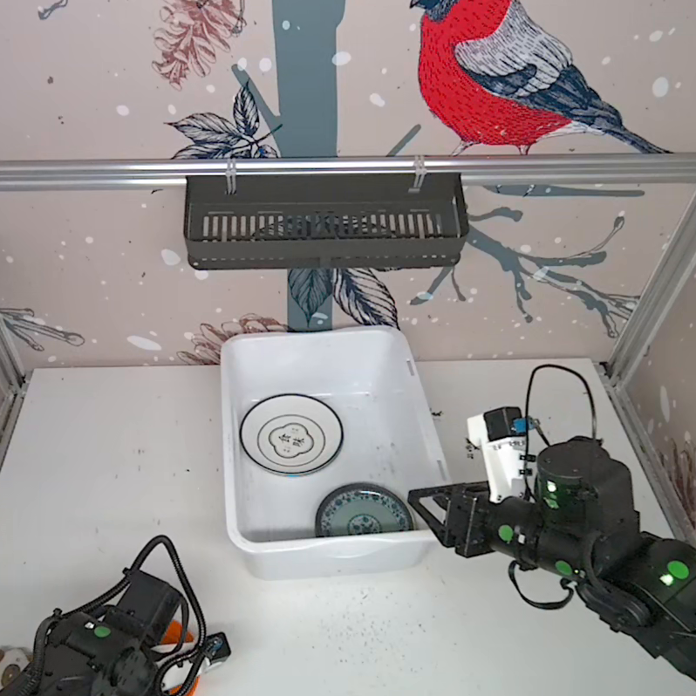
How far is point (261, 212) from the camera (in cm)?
96.2
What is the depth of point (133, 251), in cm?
107.9
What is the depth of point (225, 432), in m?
0.956
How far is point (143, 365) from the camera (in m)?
1.263
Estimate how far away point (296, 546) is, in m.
0.826
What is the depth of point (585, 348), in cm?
122.7
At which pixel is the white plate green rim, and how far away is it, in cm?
(283, 433), 111.1 cm
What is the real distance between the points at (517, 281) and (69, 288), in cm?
80.2
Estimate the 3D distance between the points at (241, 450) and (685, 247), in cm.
80.4
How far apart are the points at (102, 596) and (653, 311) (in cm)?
105.4
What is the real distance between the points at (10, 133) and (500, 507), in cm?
84.0
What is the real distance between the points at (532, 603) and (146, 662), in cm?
39.4
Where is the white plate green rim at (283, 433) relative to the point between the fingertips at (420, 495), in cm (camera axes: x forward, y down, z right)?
39.9, -6.5, -15.4
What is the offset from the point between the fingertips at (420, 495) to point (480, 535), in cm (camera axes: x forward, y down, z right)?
-9.1, 2.8, 3.8
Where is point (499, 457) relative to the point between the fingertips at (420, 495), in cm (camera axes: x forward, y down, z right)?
-8.1, -4.7, 6.1
